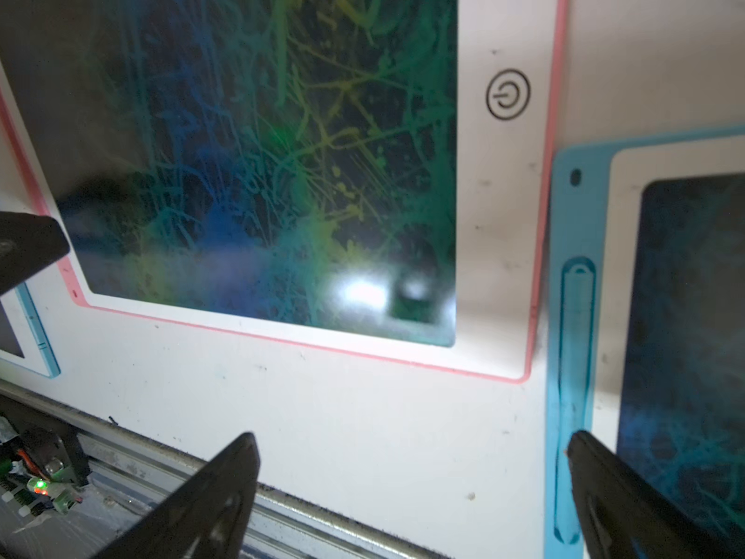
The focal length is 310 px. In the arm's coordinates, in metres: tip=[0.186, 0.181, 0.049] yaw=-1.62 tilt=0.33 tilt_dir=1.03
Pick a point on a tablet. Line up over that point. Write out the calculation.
Tablet: pixel (283, 167)
Going straight down, the gripper lands at: (437, 371)
Offset right in the image ≈ -0.066 m
Offset up in the image ≈ 0.077 m
Image right, in the arm's axes = (cos(yaw), sin(yaw)) = (cos(-1.62), sin(-1.62)) = (-0.049, -0.999)
Image up, in the arm's axes = (-sin(yaw), cos(yaw)) = (0.999, -0.049)
Move = offset right · image right + offset up · image up = -0.066 · (-0.049, -0.999) + 0.077 · (0.999, -0.049) = (0.080, 0.062) m
Target = tip + move = (0.186, 0.181) + (0.080, 0.062) = (0.266, 0.243) m
Distance to move = √(0.080² + 0.062²) = 0.101 m
Lined up already (within 0.02 m)? 0.101 ≥ 0.02, so no
